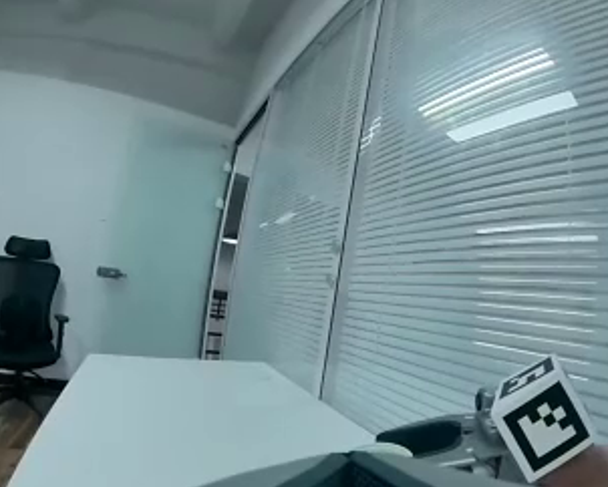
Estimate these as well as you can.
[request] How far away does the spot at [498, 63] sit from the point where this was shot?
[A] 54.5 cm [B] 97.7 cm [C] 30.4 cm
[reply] A
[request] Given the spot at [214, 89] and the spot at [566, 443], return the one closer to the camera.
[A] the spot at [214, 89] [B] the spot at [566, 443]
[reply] B
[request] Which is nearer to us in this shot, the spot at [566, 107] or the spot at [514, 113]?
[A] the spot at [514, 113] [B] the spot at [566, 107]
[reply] B
